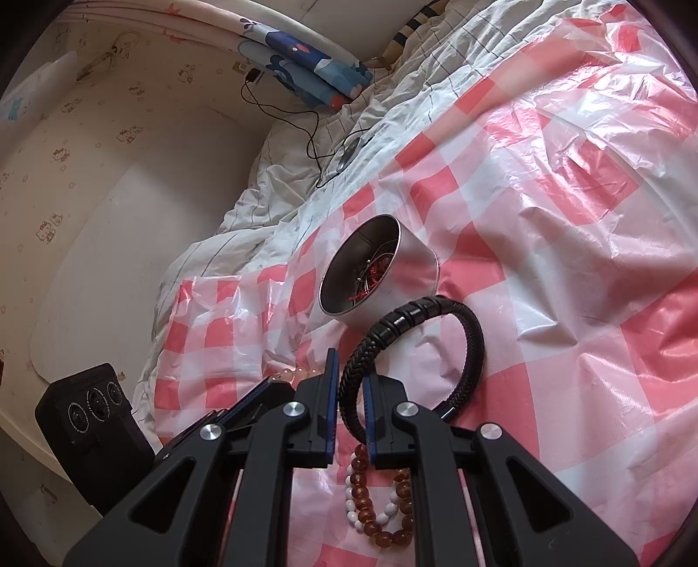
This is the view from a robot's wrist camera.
depth of point (468, 263) (cm)	17.4
point (520, 429) camera depth (cm)	8.9
farther of point (391, 95) and point (132, 214)	point (132, 214)
point (566, 261) camera depth (cm)	10.5
point (391, 428) distance to camera (cm)	7.5
viewer distance to point (248, 170) (cm)	102.3
measured distance point (520, 429) to point (468, 263) (cm)	11.7
